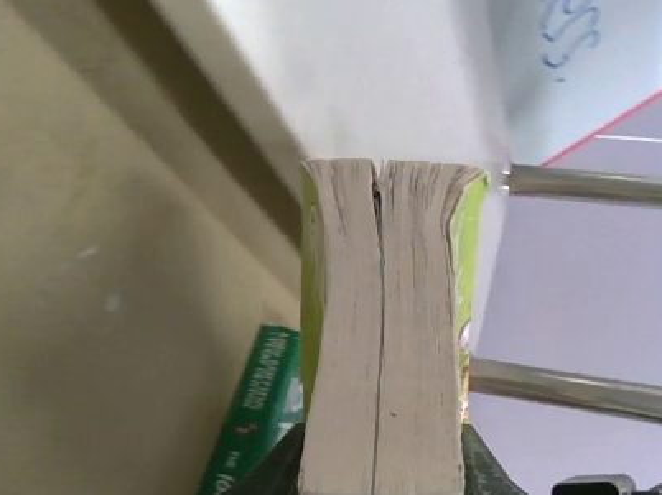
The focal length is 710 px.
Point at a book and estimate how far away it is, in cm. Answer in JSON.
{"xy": [389, 211], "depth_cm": 14.4}
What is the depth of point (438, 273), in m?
0.134
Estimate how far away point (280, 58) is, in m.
0.199
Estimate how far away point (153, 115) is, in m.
0.248
